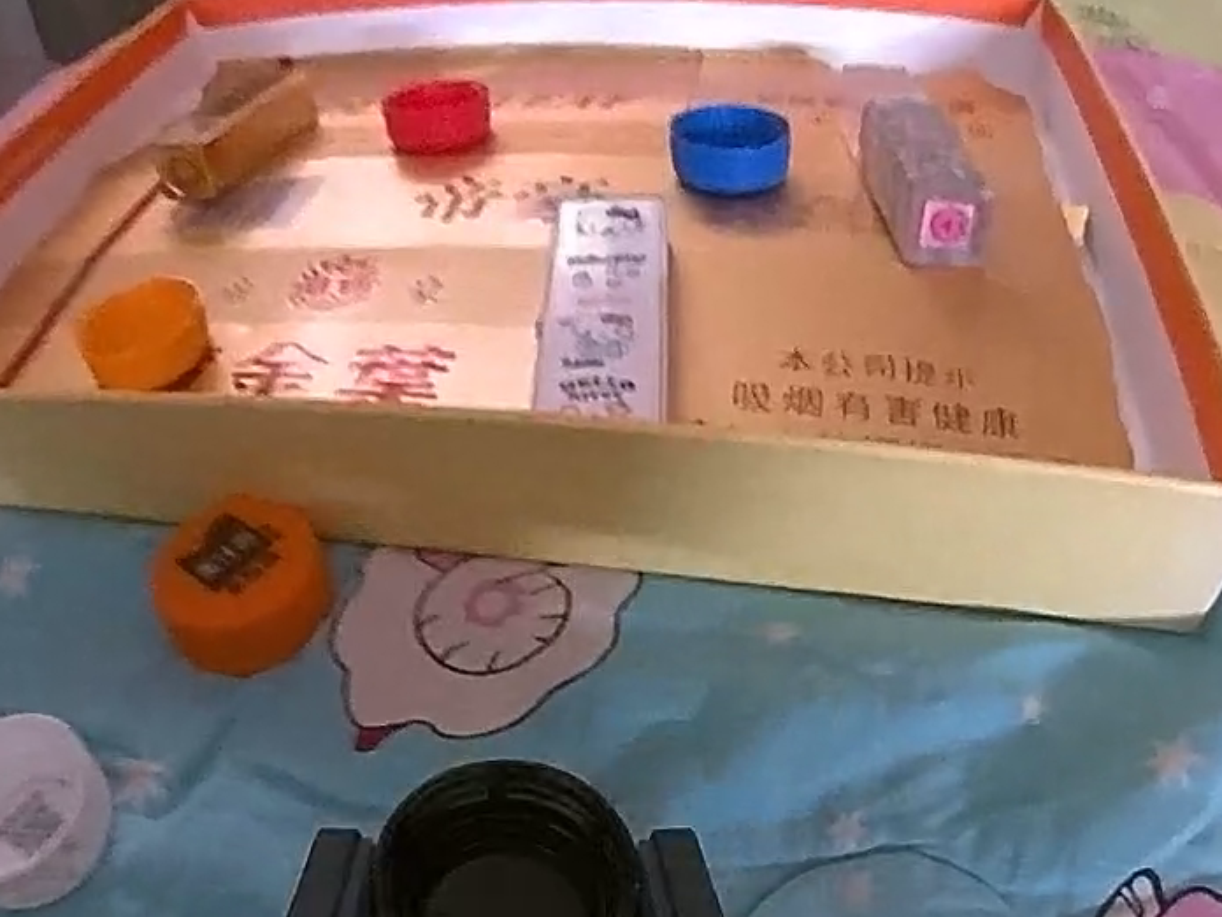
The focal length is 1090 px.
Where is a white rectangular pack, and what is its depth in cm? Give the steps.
Location: (606, 308)
Edges: (545, 302), (666, 311)
Size in the image = sqrt((666 - 545)**2 + (311 - 302)**2) = 121 px
Real size ~ 2.4 cm
Depth = focal length * real size / size in the image = 1090 * 2.4 / 121 = 21.6 cm
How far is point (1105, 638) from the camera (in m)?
0.16
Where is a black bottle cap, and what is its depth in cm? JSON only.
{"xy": [504, 909], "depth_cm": 12.4}
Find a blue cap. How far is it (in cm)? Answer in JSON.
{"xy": [729, 150], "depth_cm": 24.0}
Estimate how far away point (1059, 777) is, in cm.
14.3
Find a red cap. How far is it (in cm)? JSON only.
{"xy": [439, 115], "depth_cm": 27.7}
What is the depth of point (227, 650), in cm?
17.4
